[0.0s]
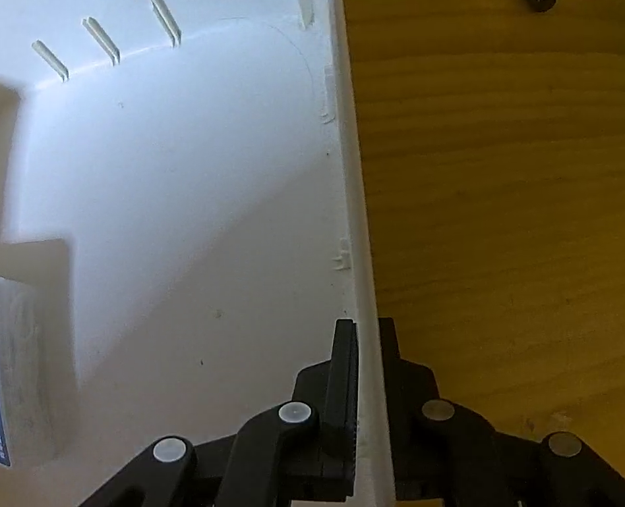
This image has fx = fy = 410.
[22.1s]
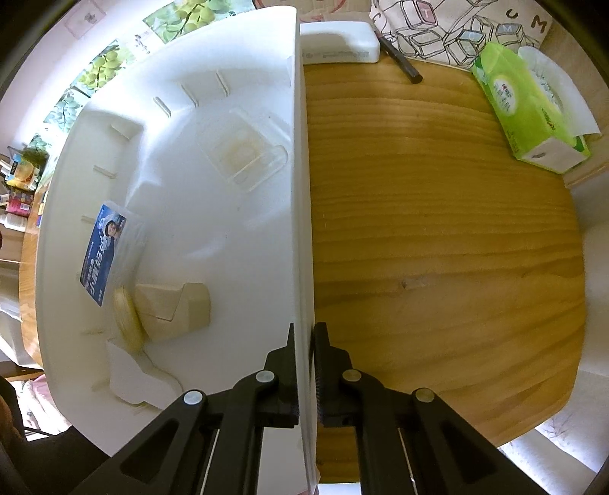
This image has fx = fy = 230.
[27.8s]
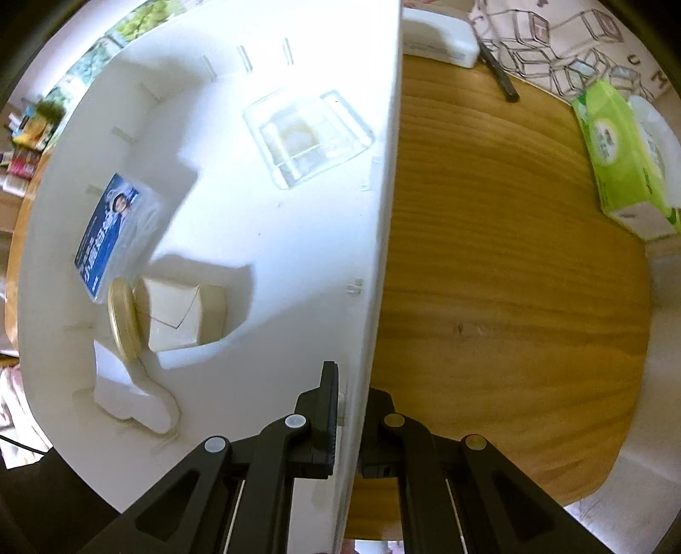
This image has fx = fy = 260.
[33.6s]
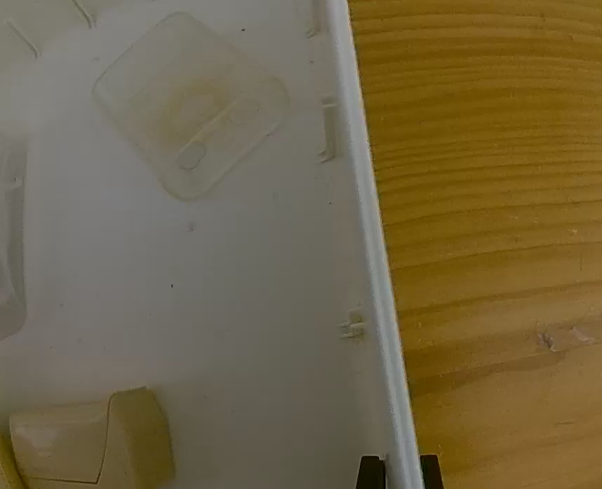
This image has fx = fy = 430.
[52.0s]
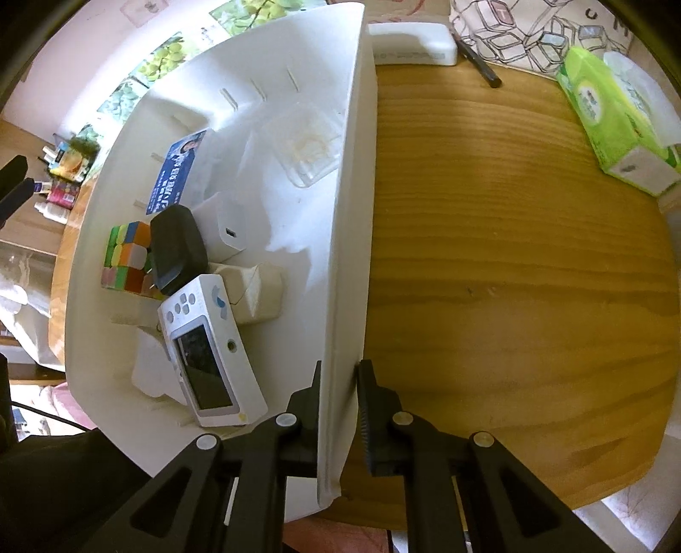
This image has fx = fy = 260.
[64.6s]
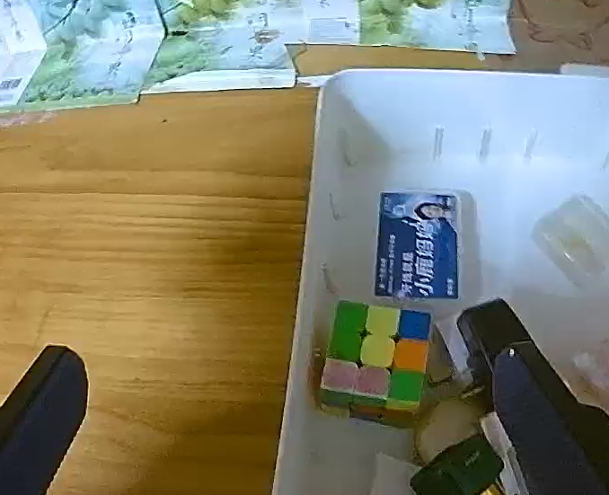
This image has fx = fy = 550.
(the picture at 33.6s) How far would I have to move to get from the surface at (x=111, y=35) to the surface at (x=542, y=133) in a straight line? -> 0.432 meters
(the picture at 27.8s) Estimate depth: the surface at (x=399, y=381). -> 0.312 meters
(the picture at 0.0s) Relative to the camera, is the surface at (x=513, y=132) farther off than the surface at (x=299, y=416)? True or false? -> true
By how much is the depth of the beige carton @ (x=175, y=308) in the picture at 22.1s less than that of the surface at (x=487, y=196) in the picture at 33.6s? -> 0.200 meters
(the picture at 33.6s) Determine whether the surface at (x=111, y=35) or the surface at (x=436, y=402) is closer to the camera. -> the surface at (x=436, y=402)
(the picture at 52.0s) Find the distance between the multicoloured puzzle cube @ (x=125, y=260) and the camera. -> 0.337 meters
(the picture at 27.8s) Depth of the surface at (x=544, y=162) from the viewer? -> 0.318 meters
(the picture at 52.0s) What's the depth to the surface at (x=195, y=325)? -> 0.313 meters
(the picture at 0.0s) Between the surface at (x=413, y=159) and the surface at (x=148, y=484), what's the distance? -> 0.152 meters
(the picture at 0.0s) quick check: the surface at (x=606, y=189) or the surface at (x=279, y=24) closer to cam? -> the surface at (x=606, y=189)
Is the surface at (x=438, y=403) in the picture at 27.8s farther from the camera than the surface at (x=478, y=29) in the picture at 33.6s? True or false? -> false
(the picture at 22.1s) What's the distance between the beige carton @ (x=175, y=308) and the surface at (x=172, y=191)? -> 0.088 meters
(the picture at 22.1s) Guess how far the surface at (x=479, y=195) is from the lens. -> 0.150 meters
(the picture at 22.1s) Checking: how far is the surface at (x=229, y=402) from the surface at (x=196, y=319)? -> 0.087 meters
